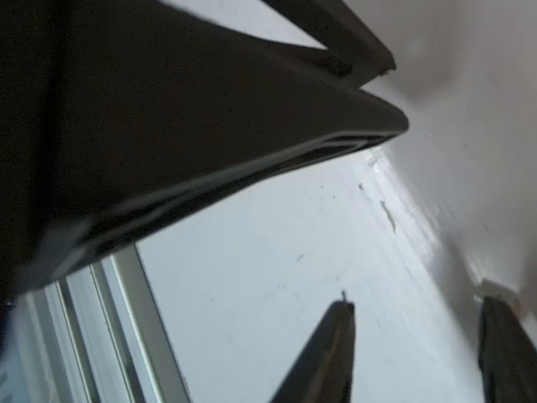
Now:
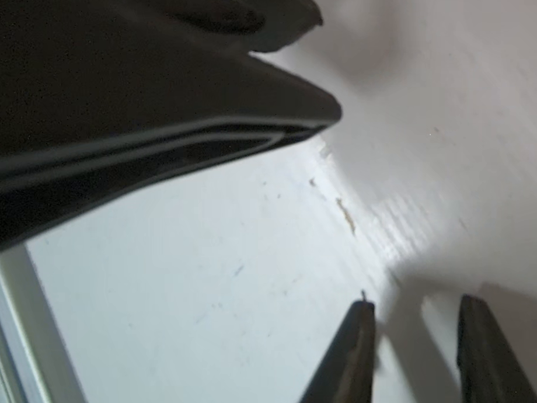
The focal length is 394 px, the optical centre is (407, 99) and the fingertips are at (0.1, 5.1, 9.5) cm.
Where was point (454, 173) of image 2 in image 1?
[480, 181]
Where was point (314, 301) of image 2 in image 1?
[360, 286]
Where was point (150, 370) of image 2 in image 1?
[227, 336]
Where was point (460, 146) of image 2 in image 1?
[486, 160]
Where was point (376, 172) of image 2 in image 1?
[417, 178]
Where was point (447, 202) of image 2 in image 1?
[473, 207]
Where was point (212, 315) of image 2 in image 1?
[277, 294]
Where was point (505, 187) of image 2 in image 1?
[522, 196]
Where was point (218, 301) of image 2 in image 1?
[282, 282]
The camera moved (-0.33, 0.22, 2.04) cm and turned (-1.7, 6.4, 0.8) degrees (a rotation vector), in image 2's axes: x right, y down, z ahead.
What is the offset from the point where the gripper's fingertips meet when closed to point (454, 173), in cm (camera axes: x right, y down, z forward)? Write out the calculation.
In image 1: (480, 181)
Lens distortion: small
Corrected for the turn = (480, 181) rotated by (1.7, -6.4, -0.8) degrees = (436, 167)
Disparity in x = 436 − 454 = -18 px
Pixels from centre = 436 − 407 = 29 px
Depth = (focal length × move right − pixels from centre × move ahead) ÷ disparity = (394 × (-0.33) − 29 × 2.04) ÷ (-18) = (-130.02 − 59.16) ÷ (-18) = -189.18 ÷ (-18) = 10.5 cm
Right of the camera ≈ 1.3 cm
Down from the camera ≈ 1.8 cm
From the fingertips = (right, down, depth) − fingertips = (1.3, 1.8, 10.5) − (0.1, 5.1, 9.5) = (1.2, -3.3, 1.0) cm
Between the fingers? no
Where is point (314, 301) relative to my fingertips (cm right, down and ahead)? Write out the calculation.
In image 1: (360, 286)
Lens distortion: small
Corrected for the turn = (360, 286) rotated by (1.7, -6.4, -0.8) degrees = (318, 276)
Disparity in y = 276 − 301 = -25 px
Pixels from centre = 276 − 99 = 177 px
Depth = (focal length × move down − pixels from centre × move ahead) ÷ disparity = (394 × 0.22 − 177 × 2.04) ÷ (-25) = (86.68 − 361.08) ÷ (-25) = -274.4 ÷ (-25) = 11.0 cm
Right of the camera ≈ -2.6 cm
Down from the camera ≈ 5.3 cm
From the fingertips = (right, down, depth) − fingertips = (-2.6, 5.3, 11.0) − (0.1, 5.1, 9.5) = (-2.7, 0.2, 1.5) cm
Between the fingers? maybe
